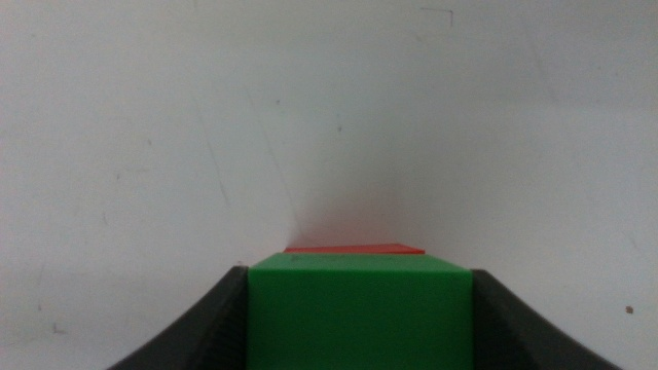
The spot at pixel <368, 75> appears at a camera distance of twenty-one centimetres.
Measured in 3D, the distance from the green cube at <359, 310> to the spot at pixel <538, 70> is seventeen centimetres.
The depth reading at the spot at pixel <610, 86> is twenty-two centimetres.
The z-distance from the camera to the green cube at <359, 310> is ten centimetres.
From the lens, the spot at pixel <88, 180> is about twenty centimetres away.
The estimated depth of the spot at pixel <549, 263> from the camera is twenty-one centimetres.
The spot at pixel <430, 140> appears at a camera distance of twenty-one centimetres.
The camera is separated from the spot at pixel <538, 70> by twenty-two centimetres.
